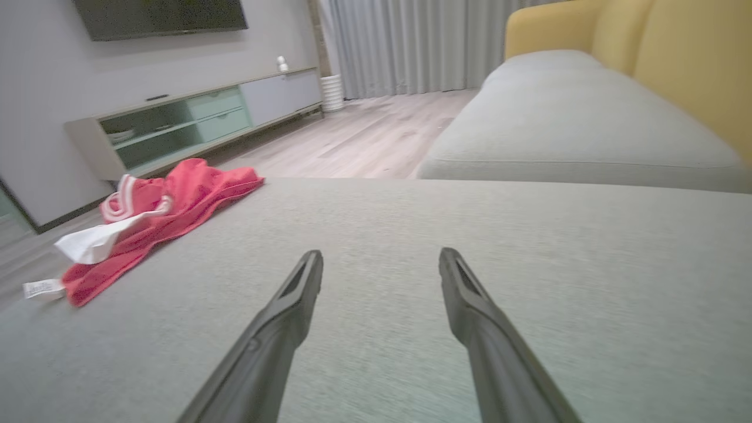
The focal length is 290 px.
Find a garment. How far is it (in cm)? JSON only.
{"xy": [177, 202], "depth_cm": 41.3}
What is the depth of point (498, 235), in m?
0.261
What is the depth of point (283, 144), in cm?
237.7
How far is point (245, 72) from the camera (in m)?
2.552
